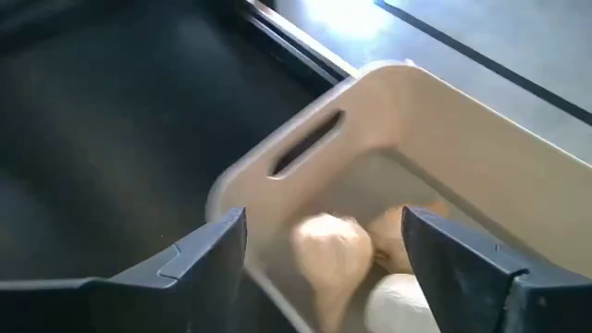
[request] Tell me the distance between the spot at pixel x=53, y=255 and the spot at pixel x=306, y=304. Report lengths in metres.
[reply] 0.178 m
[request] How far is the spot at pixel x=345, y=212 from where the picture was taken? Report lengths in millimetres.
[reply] 203 mm
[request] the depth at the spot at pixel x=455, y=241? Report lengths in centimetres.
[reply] 7.5 cm
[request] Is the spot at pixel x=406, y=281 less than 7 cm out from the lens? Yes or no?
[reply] no
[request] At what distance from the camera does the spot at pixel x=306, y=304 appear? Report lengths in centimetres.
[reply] 17.4 cm
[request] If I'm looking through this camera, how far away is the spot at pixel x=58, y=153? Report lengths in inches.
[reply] 9.8 in
